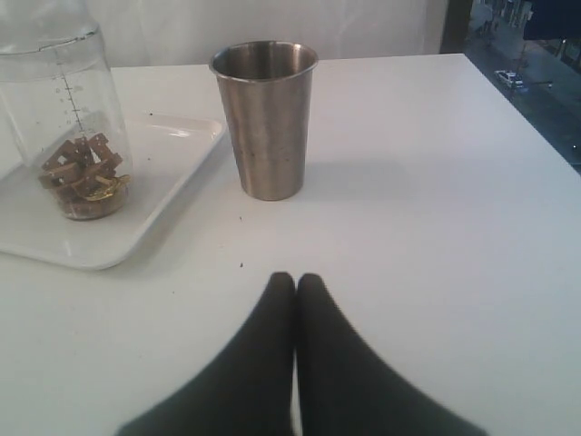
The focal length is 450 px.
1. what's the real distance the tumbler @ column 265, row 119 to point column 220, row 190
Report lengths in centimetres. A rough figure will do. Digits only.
11
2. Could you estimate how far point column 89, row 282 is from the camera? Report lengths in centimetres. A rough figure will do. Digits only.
34
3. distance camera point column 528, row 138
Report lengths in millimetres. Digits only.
495
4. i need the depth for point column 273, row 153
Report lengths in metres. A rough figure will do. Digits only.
0.37
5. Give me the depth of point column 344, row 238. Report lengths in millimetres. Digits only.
369
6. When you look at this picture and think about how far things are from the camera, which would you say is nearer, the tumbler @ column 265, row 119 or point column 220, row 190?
tumbler @ column 265, row 119
